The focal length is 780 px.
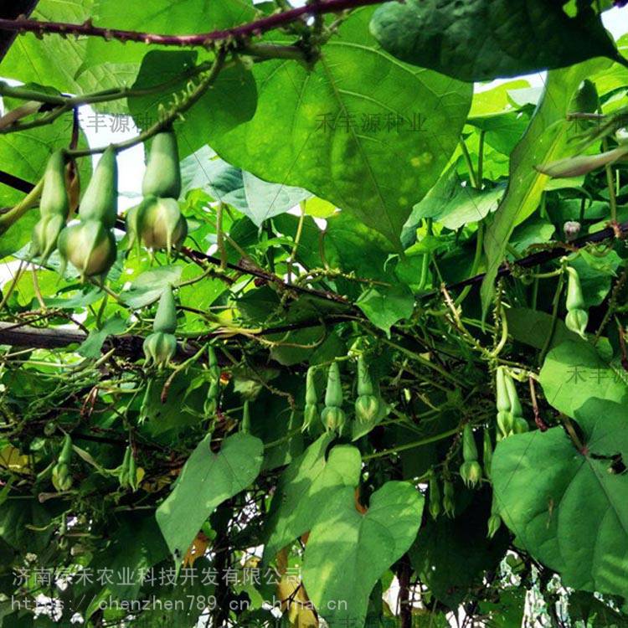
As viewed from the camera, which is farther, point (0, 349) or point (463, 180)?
point (0, 349)

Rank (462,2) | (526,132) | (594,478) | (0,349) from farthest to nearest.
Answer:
(0,349)
(594,478)
(526,132)
(462,2)

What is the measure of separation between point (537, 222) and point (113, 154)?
59 centimetres

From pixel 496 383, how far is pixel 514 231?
162 mm

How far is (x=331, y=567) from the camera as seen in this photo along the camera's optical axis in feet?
2.35

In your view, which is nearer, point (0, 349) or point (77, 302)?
point (77, 302)

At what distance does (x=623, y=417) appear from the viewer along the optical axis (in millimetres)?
702

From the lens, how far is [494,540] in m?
0.94

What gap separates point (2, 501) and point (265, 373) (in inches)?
21.5

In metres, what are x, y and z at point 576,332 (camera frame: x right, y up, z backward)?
(0.22, -0.02, -0.66)

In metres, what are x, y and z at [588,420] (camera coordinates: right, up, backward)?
(0.25, -0.10, -0.71)

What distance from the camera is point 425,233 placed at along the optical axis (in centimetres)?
98

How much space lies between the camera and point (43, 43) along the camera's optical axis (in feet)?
2.18

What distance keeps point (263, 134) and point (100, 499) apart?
0.74 metres

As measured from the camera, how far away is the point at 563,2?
31cm

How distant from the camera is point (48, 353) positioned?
1.17 metres

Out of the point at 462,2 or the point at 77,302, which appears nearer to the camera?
the point at 462,2

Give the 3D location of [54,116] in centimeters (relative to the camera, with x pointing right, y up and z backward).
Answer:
(-11, 9, -34)

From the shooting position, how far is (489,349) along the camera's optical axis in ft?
2.82

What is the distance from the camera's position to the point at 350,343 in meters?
0.92

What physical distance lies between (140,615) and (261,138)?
0.87 meters

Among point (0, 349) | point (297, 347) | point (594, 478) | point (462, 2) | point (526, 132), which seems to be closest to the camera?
point (462, 2)

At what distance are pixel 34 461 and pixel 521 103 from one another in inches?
33.9
